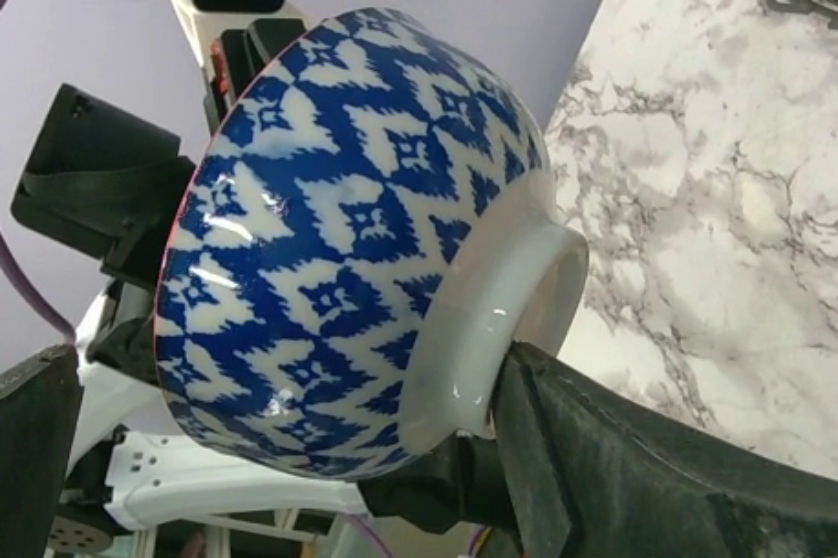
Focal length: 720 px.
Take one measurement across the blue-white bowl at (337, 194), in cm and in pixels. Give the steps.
Real size ≈ 9.8 cm
Edge pixels: (235, 453), (437, 39)
Apparent size = √((437 − 235)² + (453 − 39)²) = 461 px
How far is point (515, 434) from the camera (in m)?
0.139
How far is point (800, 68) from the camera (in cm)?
40.4
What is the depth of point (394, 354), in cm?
13.3
